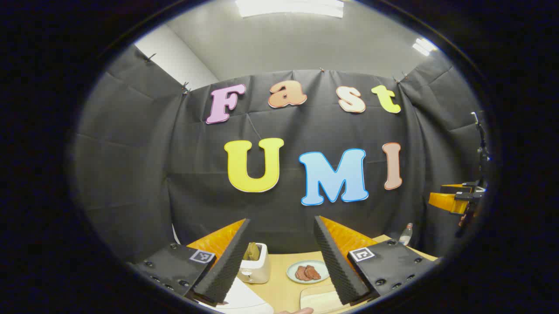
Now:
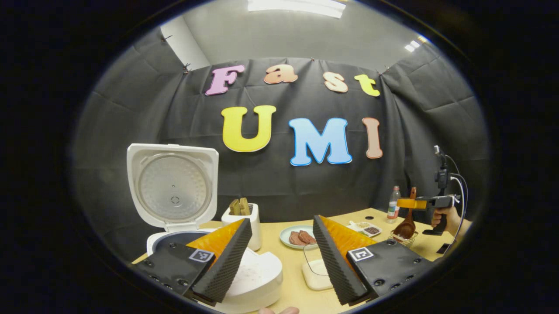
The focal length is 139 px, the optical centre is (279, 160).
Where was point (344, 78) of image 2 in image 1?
[361, 93]
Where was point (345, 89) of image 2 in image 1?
[362, 108]
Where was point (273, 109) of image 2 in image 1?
[280, 142]
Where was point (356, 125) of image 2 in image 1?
[375, 154]
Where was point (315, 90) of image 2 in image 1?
[328, 113]
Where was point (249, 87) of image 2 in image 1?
[252, 113]
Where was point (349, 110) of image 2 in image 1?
[367, 135]
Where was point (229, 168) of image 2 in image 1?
[238, 208]
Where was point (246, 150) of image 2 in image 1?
[254, 190]
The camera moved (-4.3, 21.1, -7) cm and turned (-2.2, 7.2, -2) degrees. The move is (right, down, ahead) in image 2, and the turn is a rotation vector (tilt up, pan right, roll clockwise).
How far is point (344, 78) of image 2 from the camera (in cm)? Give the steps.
In image 1: (361, 93)
Lens distortion: too large to triangulate
Depth ≈ 81.0 cm
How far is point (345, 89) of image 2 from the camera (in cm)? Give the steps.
In image 1: (362, 108)
Lens distortion: too large to triangulate
Depth ≈ 80.7 cm
